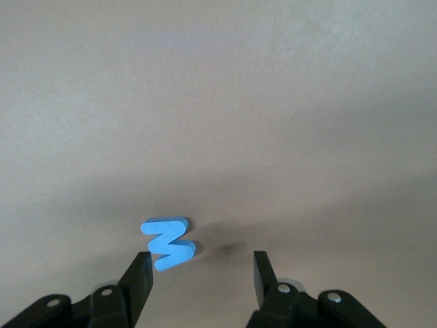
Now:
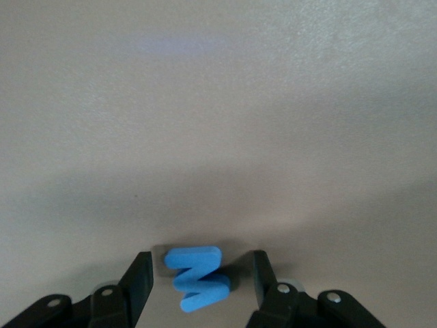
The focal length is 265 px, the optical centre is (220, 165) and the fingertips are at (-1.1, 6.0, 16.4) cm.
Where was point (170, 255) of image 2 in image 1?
[146, 223]
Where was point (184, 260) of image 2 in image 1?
[157, 227]
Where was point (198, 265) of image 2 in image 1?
[168, 231]
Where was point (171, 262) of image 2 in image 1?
[146, 229]
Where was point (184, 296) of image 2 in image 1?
[157, 258]
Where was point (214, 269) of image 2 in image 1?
[181, 234]
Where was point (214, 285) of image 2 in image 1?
[181, 248]
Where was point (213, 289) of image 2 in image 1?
[180, 251]
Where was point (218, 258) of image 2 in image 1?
[184, 225]
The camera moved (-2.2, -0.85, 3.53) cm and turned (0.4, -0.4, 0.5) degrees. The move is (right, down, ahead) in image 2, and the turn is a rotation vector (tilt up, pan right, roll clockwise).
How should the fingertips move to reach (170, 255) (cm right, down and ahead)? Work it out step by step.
Same point in image 1: (146, 223)
Lens distortion: small
Corrected for the turn = (146, 223) rotated by (-0.4, 0.4, -0.5) degrees = (148, 225)
Disparity in y = 225 - 255 = -30 px
Pixels from centre = 225 - 165 = 60 px
Depth = (focal length * move down - pixels from centre * move ahead) / disparity = (265 * (-0.85) - 60 * 3.53) / (-30) = (-225.25 - 211.8) / (-30) = -437.05 / (-30) = 14.6 cm
Right of the camera = (x - centre x) * depth / focal length = (170 - 220) * 14.6 / 265 = -2.8 cm
Down from the camera = (y - centre y) * depth / focal length = (255 - 165) * 14.6 / 265 = 5.0 cm
From the fingertips = (right, down, depth) - fingertips = (-2.8, 5.0, 14.6) - (-1.1, 6.0, 16.4) = (-1.7, -1.0, -1.8) cm
Between the fingers? maybe
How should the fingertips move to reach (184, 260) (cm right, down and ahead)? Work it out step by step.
Same point in image 1: (157, 227)
Lens distortion: small
Corrected for the turn = (157, 227) rotated by (-0.4, 0.4, -0.5) degrees = (159, 229)
Disparity in y = 229 - 260 = -31 px
Pixels from centre = 229 - 165 = 64 px
Depth = (focal length * move down - pixels from centre * move ahead) / disparity = (265 * (-0.85) - 64 * 3.53) / (-31) = (-225.25 - 225.92) / (-31) = -451.17 / (-31) = 14.6 cm
Right of the camera = (x - centre x) * depth / focal length = (184 - 220) * 14.6 / 265 = -2.0 cm
Down from the camera = (y - centre y) * depth / focal length = (260 - 165) * 14.6 / 265 = 5.2 cm
From the fingertips = (right, down, depth) - fingertips = (-2.0, 5.2, 14.6) - (-1.1, 6.0, 16.4) = (-0.9, -0.8, -1.8) cm
Between the fingers? yes
